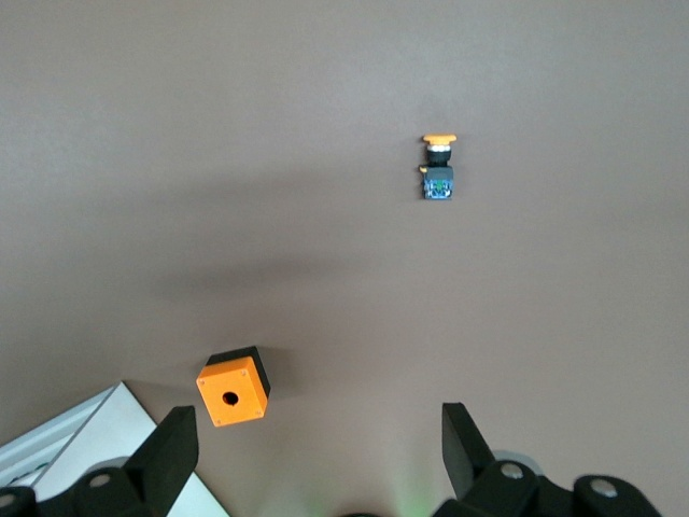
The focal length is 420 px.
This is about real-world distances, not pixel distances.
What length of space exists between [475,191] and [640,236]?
237 millimetres

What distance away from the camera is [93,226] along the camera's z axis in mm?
549

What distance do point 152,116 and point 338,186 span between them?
0.800ft

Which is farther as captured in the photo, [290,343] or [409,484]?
[409,484]

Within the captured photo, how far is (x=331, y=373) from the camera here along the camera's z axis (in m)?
0.617

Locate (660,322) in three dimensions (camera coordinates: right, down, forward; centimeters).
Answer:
(45.2, 9.0, 59.5)

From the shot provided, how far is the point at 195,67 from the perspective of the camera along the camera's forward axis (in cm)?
49.1

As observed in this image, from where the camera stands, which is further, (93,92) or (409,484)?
(409,484)

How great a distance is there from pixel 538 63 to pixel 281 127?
318mm

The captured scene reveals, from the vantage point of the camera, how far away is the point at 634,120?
511 millimetres

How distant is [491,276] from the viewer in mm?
572

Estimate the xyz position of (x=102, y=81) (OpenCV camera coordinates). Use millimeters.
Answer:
(-293, -215, 495)

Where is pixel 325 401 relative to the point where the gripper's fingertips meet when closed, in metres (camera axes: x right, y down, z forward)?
(-0.022, 0.154, 0.467)

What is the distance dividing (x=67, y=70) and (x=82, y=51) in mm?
30

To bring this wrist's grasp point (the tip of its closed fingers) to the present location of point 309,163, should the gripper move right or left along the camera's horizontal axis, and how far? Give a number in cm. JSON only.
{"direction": "left", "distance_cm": 3.7}

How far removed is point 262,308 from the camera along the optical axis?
585 mm

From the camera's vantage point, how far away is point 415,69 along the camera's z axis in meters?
0.493

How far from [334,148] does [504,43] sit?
234 millimetres

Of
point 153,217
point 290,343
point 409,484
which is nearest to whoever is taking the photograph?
point 153,217

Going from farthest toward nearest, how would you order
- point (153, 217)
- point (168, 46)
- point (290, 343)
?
point (290, 343)
point (153, 217)
point (168, 46)

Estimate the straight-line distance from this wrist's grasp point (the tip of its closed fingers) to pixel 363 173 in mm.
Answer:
405

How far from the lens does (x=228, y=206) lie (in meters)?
0.541

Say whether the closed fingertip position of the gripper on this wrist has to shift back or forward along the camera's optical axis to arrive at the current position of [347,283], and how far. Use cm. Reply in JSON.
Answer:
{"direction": "forward", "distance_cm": 41.1}

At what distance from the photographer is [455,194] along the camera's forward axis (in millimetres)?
539

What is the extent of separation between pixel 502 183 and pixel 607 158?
0.446ft

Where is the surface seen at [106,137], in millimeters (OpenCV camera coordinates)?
(-300, -153, 514)

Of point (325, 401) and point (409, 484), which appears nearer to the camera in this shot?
point (325, 401)
